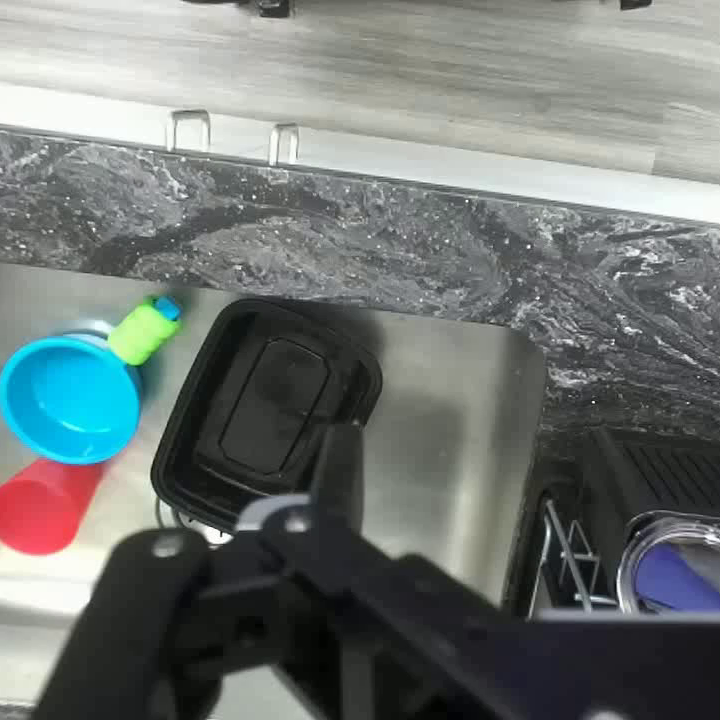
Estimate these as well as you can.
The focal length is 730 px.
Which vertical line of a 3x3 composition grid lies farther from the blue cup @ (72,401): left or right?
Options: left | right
right
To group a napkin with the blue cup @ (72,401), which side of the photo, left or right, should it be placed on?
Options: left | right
left
